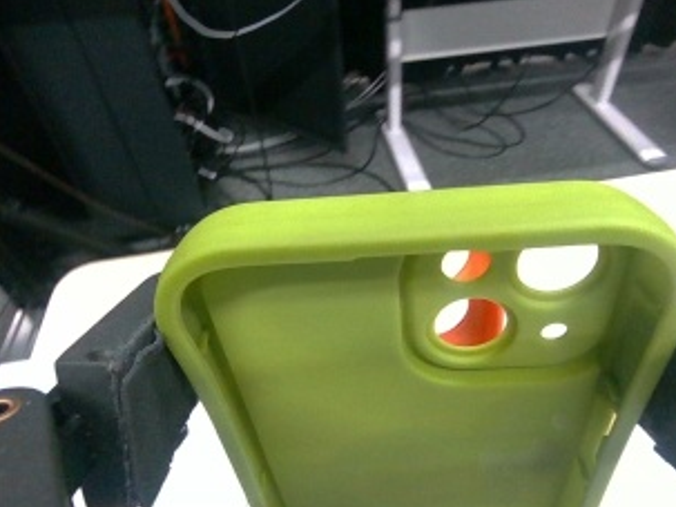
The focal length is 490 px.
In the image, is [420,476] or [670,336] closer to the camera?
[670,336]

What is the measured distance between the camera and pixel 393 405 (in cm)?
8.8

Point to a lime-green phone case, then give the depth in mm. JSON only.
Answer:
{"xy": [335, 369], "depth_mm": 84}

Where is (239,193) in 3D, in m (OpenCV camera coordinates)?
(-0.297, -0.184, 1.500)

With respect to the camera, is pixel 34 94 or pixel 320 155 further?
pixel 320 155

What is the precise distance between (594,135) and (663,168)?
0.802 ft

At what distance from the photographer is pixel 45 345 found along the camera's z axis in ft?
1.057

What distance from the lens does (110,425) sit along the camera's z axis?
2.66 inches

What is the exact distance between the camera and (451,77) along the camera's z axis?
75.86 inches

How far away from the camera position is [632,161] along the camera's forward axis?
145.9cm

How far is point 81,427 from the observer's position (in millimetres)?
67

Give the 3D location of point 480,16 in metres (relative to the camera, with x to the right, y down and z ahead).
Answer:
(0.442, -0.730, 1.477)

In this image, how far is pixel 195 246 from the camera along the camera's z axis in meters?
0.067

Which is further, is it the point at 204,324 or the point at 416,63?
the point at 416,63

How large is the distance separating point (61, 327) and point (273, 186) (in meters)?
1.219

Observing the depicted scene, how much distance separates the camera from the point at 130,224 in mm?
1275

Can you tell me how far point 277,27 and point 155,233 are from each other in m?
0.616

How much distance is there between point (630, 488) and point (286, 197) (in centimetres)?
133.1
